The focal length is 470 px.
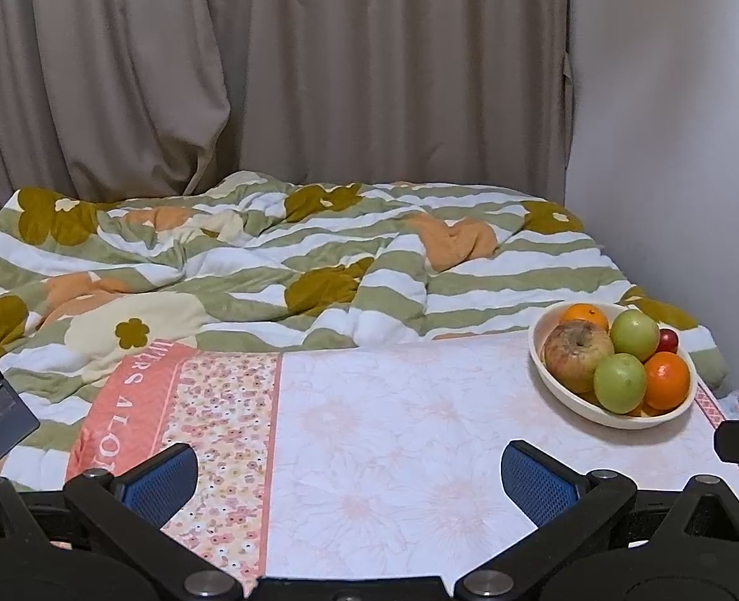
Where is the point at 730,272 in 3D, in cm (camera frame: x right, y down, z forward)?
(77.8, -7.8, 80.4)

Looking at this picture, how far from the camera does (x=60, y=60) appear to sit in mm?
1078

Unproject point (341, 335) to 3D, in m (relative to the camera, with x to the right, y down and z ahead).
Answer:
(-0.045, 0.055, 0.760)

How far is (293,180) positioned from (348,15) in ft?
1.923

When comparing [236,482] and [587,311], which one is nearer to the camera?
[236,482]

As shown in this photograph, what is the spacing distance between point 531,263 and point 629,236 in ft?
1.312

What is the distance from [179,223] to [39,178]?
687mm

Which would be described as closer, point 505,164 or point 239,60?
point 239,60

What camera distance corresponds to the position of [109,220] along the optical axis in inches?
41.15

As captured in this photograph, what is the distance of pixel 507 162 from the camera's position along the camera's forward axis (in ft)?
5.243

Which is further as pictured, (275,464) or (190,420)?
(190,420)

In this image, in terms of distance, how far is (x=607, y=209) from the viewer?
126.3 cm

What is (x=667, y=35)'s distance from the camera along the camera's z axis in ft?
2.781

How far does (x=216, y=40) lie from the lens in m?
1.230

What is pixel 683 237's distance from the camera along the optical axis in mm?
953

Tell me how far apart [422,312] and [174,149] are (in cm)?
95.8

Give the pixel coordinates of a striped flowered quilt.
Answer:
[254, 252]

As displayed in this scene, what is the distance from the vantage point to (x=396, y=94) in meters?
1.400
